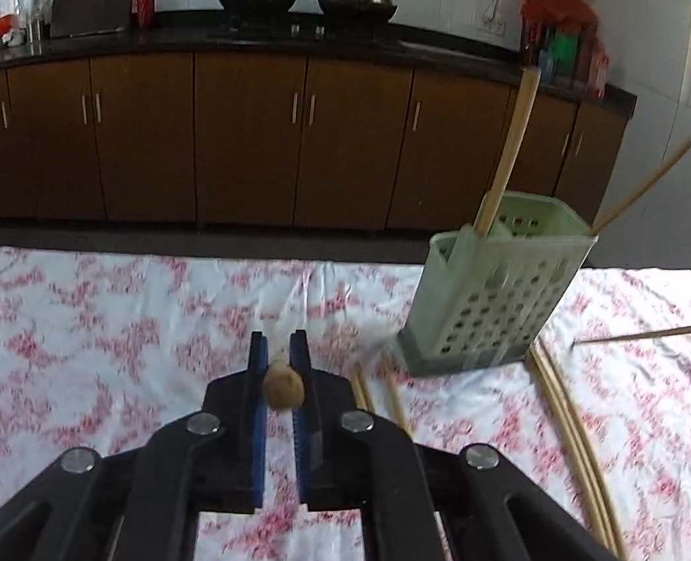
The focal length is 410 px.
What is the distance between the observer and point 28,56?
0.957m

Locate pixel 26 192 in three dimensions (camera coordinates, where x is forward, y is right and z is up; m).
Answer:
(1.260, -1.301, 0.345)

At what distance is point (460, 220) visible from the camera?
1.710 meters

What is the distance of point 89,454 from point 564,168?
1963mm

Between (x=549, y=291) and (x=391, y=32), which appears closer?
(x=549, y=291)

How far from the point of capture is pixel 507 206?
316mm

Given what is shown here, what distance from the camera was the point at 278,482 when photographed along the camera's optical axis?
242 millimetres

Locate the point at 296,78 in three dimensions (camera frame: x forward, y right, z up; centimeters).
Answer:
(123.5, -14.8, 67.4)

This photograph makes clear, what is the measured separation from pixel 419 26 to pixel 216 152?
1.196m

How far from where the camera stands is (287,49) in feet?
3.830

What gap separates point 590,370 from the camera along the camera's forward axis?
37.1 cm

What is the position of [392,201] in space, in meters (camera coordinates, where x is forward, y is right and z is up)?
(1.598, 0.193, 0.311)

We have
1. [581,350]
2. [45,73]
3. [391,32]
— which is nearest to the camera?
[581,350]

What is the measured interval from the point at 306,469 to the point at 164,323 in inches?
11.69

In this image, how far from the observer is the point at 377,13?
1.313 metres

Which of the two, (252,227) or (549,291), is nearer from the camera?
(549,291)

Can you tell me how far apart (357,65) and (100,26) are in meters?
1.199

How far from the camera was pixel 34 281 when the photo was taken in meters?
0.328

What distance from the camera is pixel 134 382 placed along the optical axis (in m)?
0.276

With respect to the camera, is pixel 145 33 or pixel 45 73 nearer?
pixel 45 73

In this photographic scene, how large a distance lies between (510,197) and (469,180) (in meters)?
1.377

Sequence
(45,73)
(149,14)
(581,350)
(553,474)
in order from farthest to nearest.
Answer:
(149,14) → (45,73) → (581,350) → (553,474)

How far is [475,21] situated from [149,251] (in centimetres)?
189.8
